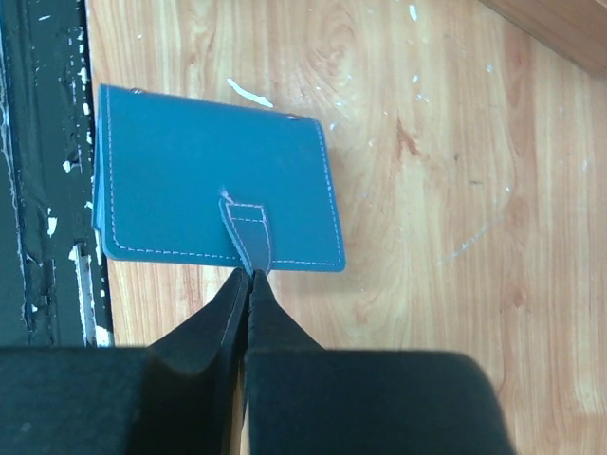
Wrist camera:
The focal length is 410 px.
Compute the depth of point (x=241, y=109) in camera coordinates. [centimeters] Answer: about 18.1 centimetres
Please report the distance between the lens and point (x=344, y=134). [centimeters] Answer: about 25.0 centimetres
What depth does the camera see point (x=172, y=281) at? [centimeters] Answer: about 26.9 centimetres
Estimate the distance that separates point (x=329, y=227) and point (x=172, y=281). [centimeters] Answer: about 13.8 centimetres
